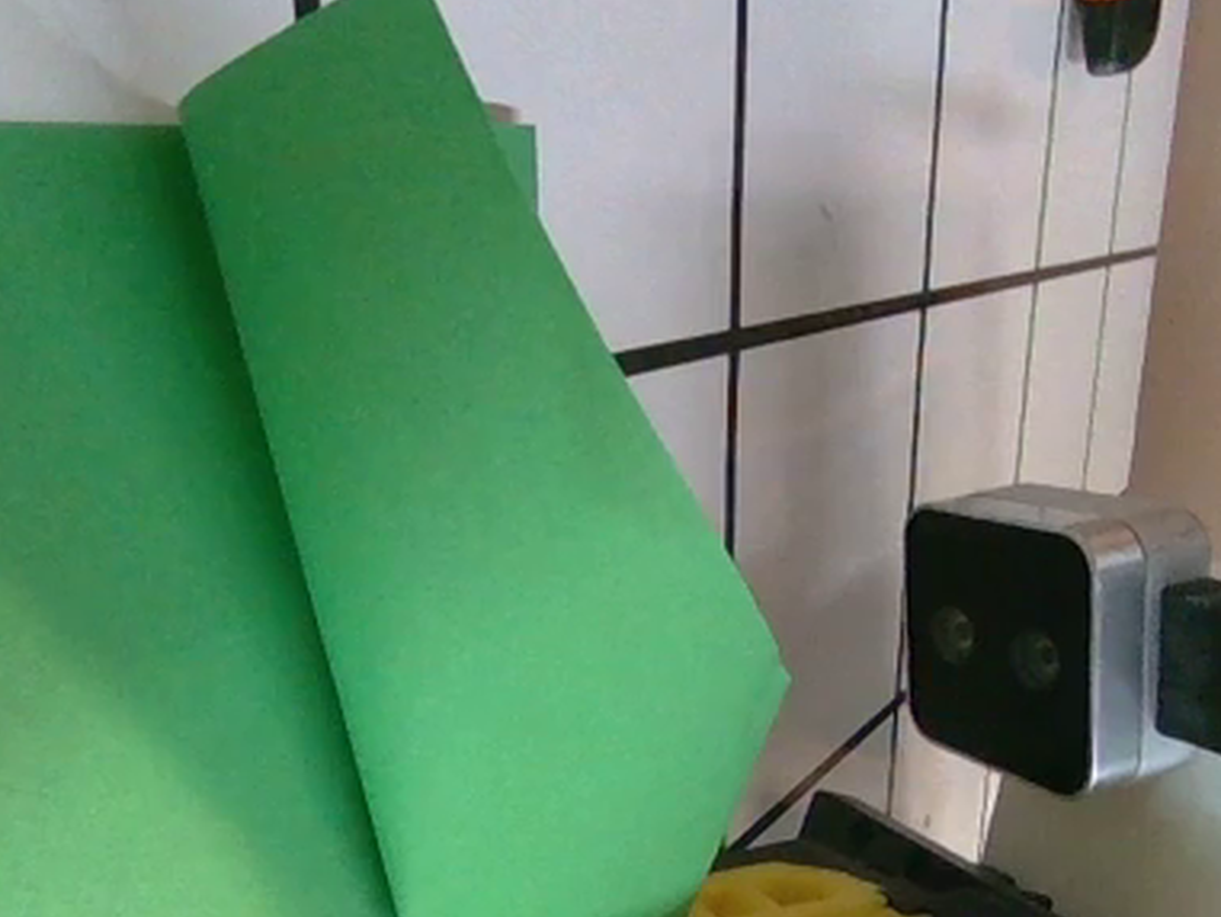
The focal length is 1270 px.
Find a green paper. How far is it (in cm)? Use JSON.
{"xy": [549, 649], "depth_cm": 13.3}
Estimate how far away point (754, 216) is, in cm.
21.7
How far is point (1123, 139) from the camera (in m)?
0.437
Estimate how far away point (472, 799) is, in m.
0.145
